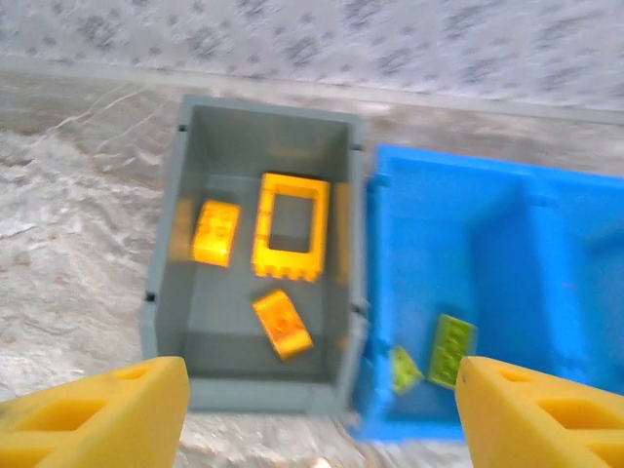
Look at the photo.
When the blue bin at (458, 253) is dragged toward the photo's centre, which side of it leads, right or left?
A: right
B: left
B
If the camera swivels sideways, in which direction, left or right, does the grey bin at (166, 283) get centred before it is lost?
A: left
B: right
A
